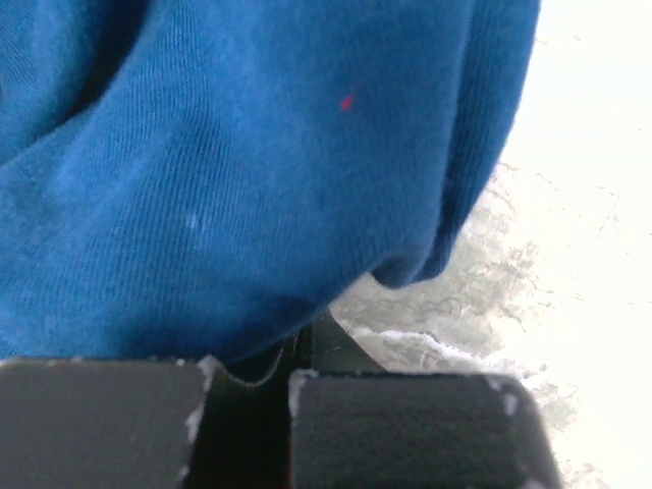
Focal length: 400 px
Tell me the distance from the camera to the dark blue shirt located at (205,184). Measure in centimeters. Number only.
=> 5.4
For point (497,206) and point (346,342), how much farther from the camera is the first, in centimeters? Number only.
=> 5.4
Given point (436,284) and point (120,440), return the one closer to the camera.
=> point (120,440)
